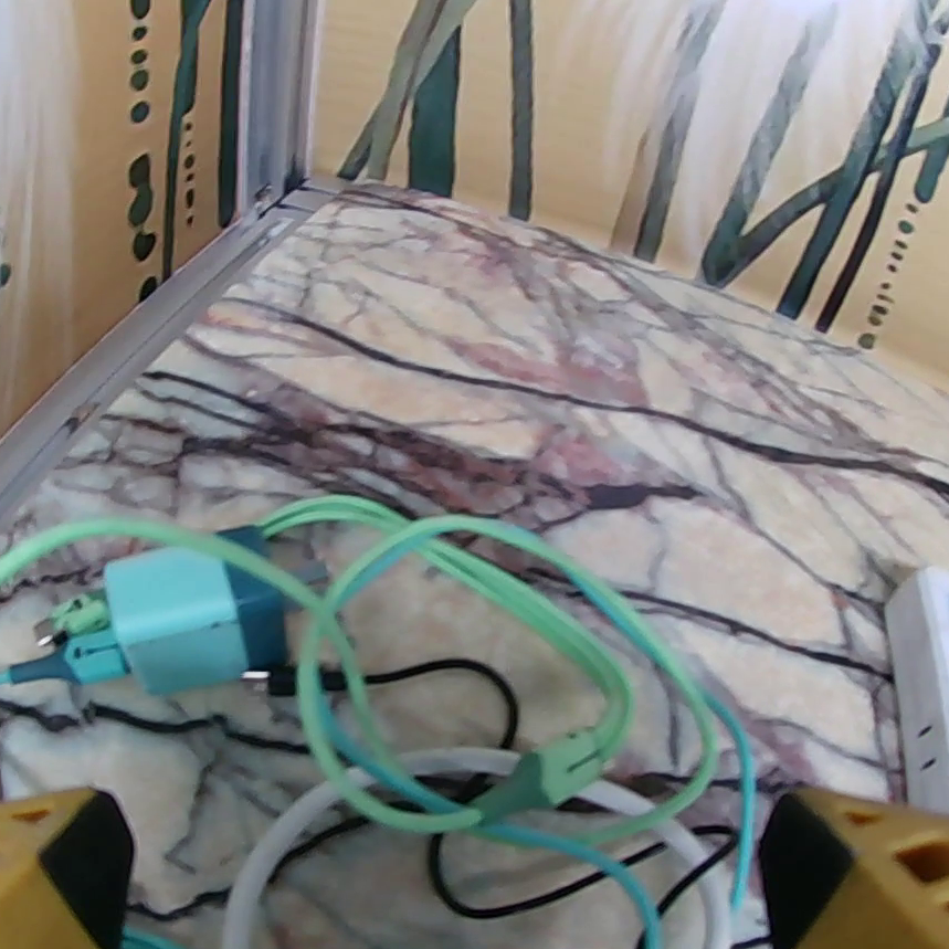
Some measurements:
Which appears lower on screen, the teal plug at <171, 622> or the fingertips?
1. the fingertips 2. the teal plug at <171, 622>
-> 1.
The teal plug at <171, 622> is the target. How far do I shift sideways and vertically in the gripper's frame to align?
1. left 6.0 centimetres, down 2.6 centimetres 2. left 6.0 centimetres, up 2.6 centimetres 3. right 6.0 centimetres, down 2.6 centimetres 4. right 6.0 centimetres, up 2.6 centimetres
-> 1.
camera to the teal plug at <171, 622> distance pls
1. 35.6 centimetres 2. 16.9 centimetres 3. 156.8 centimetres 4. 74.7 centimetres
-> 2.
